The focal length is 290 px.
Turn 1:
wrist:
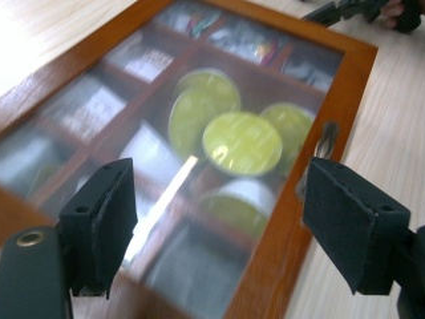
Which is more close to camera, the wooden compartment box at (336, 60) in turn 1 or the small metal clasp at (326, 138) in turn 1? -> small metal clasp
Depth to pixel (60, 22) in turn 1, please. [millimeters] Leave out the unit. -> 313
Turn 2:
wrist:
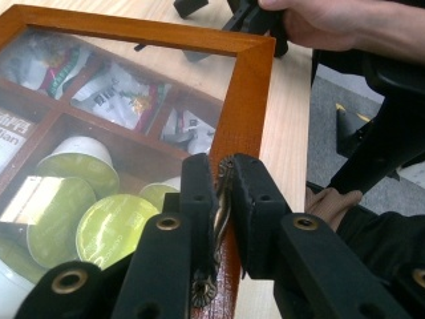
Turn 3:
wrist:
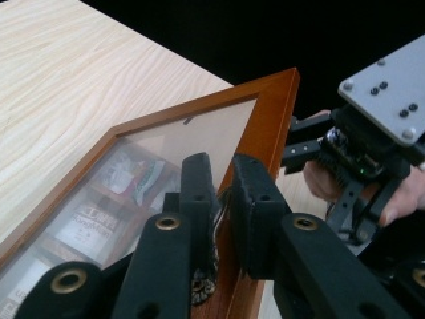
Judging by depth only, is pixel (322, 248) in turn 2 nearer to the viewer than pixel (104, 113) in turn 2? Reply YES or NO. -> YES
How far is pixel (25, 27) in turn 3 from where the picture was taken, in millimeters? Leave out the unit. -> 425
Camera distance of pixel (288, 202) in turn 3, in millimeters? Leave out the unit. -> 416
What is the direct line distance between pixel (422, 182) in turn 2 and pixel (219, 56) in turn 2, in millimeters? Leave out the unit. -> 1682
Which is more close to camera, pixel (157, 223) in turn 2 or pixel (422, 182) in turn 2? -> pixel (157, 223) in turn 2
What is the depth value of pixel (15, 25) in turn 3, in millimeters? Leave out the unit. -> 417
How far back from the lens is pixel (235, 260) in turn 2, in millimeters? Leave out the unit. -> 96
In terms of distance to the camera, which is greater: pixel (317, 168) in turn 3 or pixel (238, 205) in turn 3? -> pixel (317, 168) in turn 3
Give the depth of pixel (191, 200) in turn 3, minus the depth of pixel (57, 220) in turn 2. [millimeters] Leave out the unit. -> -61
